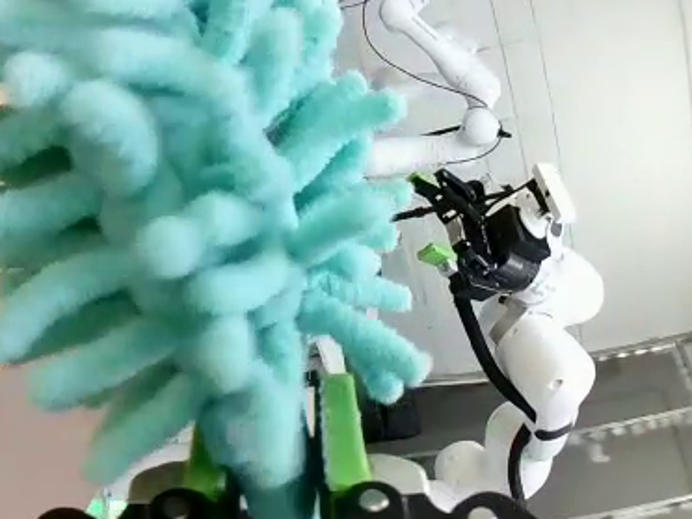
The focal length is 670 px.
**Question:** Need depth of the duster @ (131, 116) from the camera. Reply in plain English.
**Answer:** The camera is 0.09 metres from the duster @ (131, 116).

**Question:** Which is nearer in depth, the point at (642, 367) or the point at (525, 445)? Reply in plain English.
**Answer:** The nearer one is the point at (525, 445).

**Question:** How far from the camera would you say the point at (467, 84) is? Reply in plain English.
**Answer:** Approximately 1.78 metres.

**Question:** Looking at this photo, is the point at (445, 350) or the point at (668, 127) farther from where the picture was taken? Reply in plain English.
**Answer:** Looks like the point at (445, 350).

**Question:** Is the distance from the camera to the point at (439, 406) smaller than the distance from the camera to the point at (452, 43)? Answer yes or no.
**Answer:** no

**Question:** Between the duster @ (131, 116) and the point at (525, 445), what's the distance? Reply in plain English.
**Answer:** roughly 0.92 metres

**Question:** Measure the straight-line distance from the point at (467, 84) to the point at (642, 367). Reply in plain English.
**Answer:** It's about 2.97 metres.

